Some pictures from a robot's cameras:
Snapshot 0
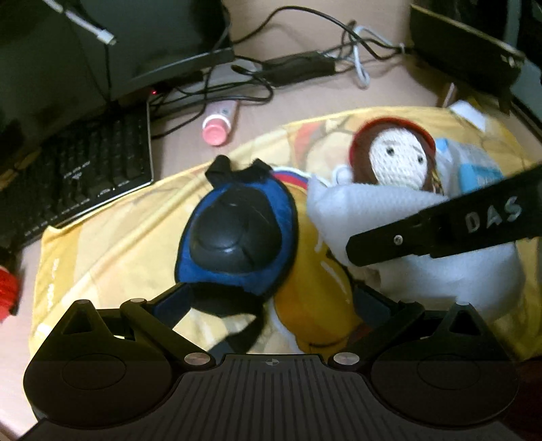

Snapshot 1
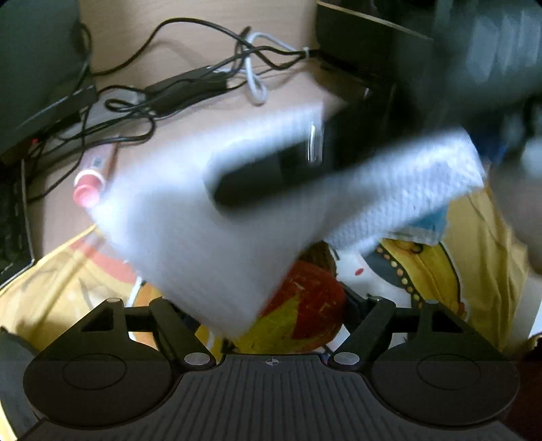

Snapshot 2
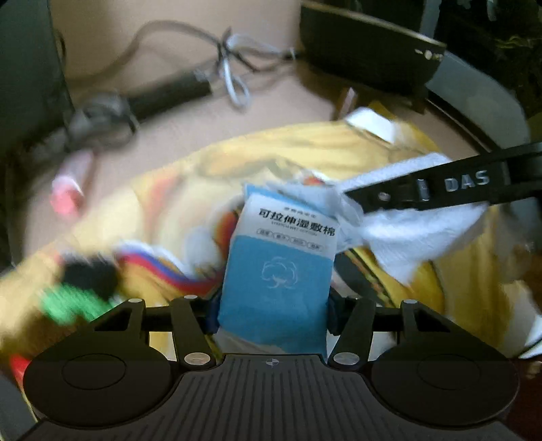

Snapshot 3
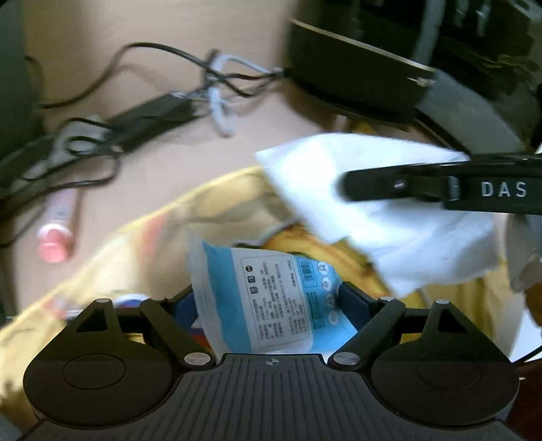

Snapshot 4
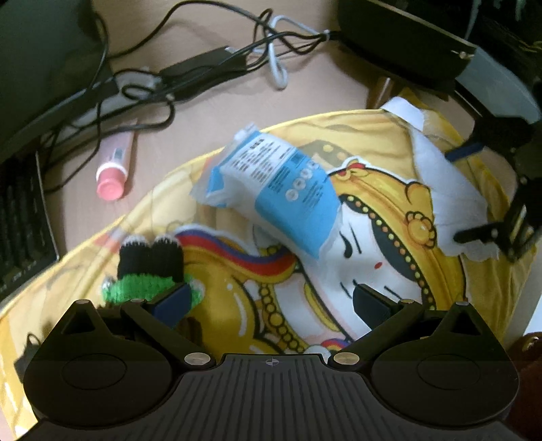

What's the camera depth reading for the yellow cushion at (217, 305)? 0.180 m
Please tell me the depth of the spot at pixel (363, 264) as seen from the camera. 0.201 m
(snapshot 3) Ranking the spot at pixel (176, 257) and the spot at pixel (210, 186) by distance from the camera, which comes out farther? the spot at pixel (210, 186)
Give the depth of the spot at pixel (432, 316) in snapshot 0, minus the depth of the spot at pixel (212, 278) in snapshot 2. -0.098 m
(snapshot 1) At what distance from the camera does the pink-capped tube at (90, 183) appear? 0.190 m
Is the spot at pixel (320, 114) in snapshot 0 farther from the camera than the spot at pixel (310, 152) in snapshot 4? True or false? true
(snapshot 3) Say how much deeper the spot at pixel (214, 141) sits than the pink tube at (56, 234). 0.132 m
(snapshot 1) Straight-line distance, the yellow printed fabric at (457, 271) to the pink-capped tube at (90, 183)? 0.354 m
